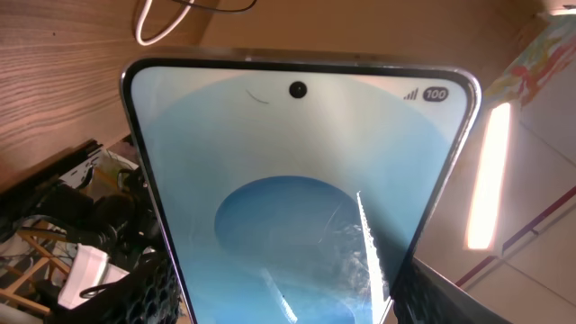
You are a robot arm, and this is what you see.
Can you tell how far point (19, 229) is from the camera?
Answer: Roughly 0.433 meters.
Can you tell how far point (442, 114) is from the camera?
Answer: Roughly 0.061 meters.
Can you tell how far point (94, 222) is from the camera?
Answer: Roughly 0.444 meters.
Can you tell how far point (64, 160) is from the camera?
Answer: Roughly 0.500 meters.
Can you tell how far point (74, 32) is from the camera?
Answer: Roughly 0.355 meters.
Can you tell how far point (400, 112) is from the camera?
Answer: Roughly 0.061 meters.
